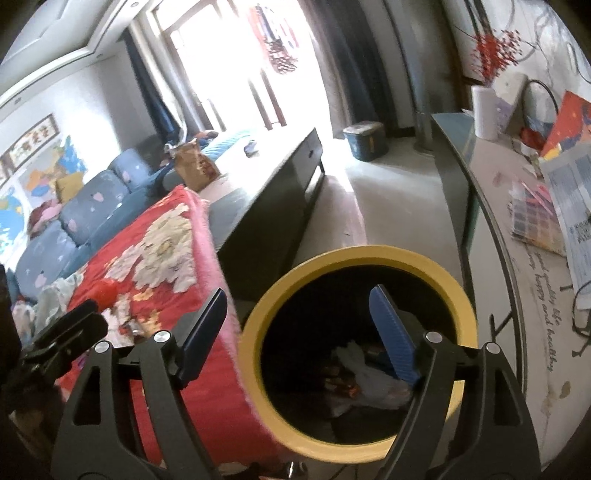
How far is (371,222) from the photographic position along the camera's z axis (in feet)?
3.674

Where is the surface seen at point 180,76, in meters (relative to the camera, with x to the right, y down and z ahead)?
(-1.434, -1.987, 2.067)

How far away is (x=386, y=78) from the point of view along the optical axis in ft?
4.617

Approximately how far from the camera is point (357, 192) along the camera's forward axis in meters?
1.377

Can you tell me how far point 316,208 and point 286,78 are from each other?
2.038 metres

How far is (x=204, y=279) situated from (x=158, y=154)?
309.6 cm

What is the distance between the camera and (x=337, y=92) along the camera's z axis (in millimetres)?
1605

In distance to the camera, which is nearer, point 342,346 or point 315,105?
point 342,346

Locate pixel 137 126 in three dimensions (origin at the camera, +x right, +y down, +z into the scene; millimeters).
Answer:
(-2384, -1645, 2539)

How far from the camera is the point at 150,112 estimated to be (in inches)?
83.62

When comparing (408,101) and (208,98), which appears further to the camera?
(208,98)

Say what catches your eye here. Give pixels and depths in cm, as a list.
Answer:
- bin [355, 332]: 37.7 cm

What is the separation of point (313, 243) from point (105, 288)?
0.960 metres

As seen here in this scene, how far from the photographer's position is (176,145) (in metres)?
2.336

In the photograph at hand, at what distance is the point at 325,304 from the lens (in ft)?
1.111

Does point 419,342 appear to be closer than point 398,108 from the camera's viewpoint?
Yes

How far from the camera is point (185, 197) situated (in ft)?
1.972

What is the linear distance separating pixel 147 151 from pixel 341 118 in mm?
2534
